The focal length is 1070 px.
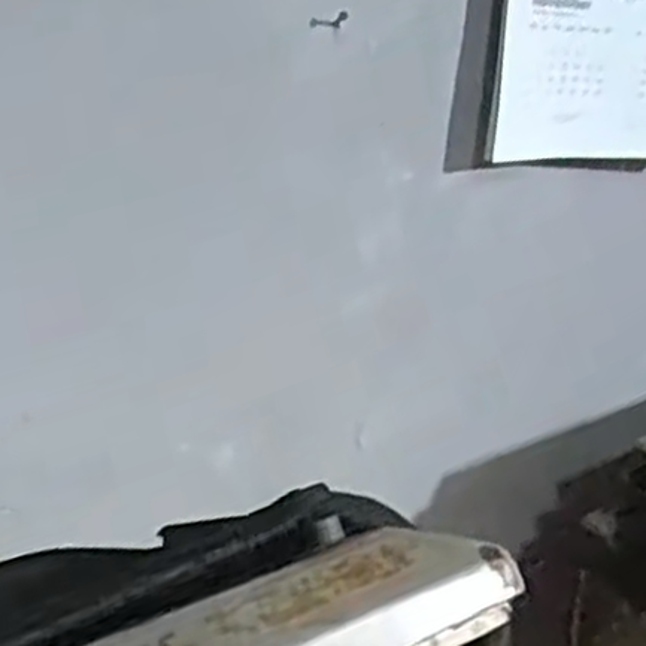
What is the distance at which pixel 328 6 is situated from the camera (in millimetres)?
874

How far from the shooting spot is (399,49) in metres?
0.93

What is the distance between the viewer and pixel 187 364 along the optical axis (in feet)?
3.42

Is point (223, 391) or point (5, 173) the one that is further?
point (223, 391)

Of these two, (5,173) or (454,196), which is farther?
(454,196)

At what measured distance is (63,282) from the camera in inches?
39.00

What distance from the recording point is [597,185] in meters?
1.27

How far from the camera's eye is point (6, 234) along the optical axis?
37.81 inches

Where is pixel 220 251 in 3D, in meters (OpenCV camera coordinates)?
(-0.095, -0.067, 1.000)

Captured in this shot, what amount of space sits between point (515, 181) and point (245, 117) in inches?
13.47

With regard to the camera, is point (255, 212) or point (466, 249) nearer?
point (255, 212)

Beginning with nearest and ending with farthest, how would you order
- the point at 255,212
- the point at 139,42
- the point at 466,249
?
the point at 139,42 < the point at 255,212 < the point at 466,249

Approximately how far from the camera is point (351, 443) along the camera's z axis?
108.6 centimetres

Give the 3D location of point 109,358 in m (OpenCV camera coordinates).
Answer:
(-0.199, 0.032, 1.028)

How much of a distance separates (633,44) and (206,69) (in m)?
0.42

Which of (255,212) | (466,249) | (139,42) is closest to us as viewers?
(139,42)

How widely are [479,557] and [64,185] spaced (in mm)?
672

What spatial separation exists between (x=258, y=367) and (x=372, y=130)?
0.26m

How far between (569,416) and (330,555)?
1.06 metres

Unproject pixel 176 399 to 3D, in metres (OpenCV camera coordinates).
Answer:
(-0.139, 0.072, 1.051)

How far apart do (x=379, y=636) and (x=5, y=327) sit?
71.4 cm

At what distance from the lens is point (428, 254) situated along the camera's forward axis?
3.541ft

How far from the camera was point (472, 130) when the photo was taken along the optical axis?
1.00 meters
